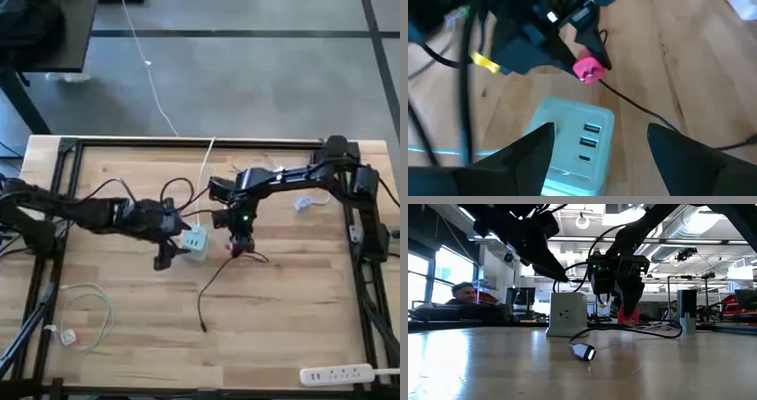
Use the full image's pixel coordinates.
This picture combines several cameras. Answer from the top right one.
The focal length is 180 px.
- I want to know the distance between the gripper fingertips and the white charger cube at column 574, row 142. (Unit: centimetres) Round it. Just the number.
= 4
